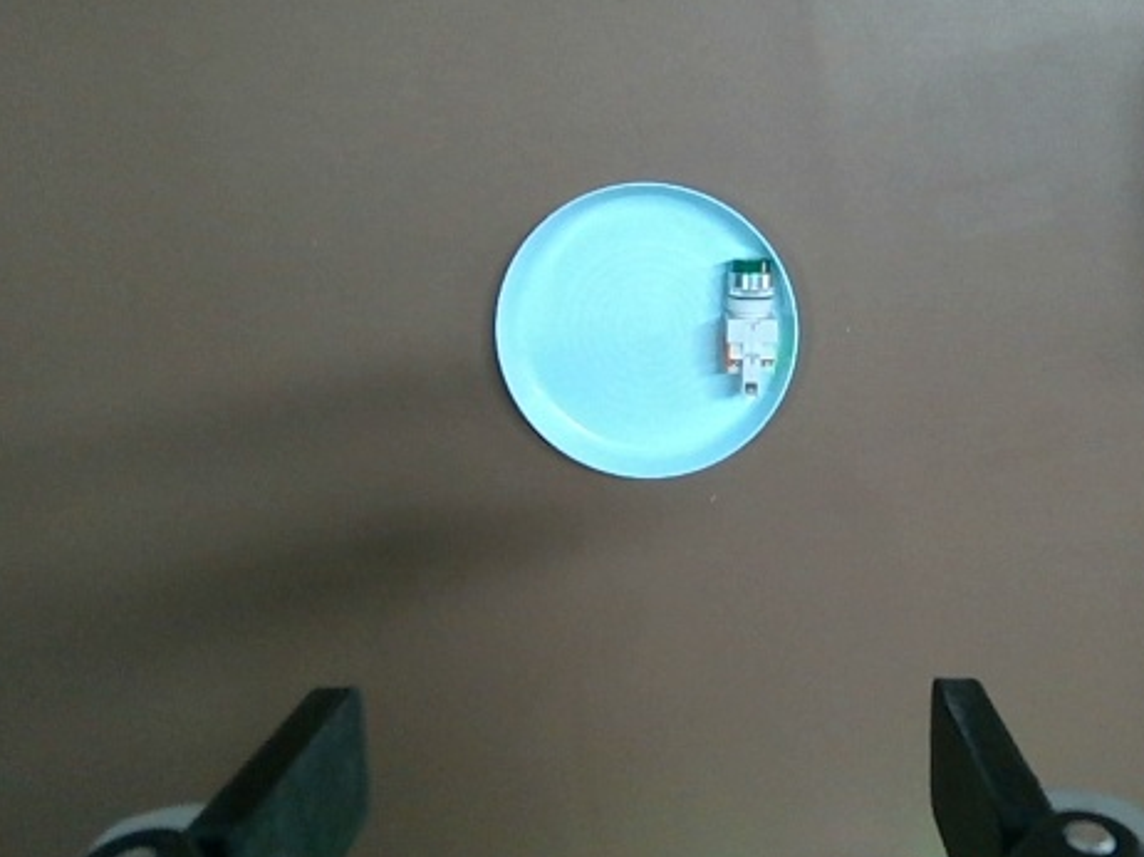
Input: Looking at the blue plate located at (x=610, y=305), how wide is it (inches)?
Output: Approximately 7.3 inches
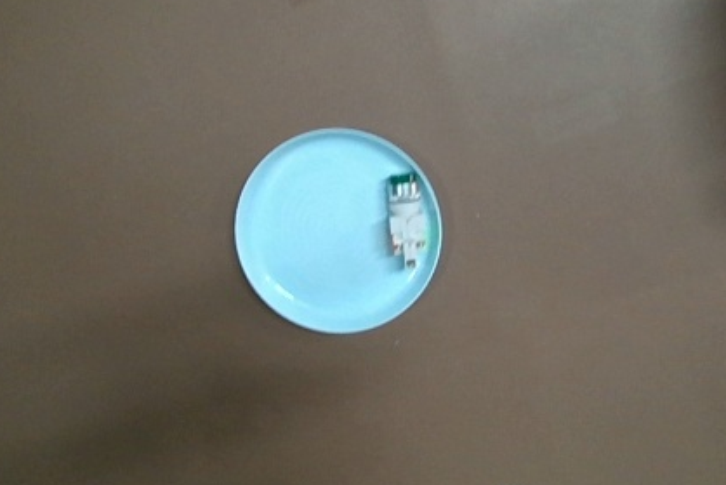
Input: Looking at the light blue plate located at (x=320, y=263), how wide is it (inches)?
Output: Approximately 7.3 inches
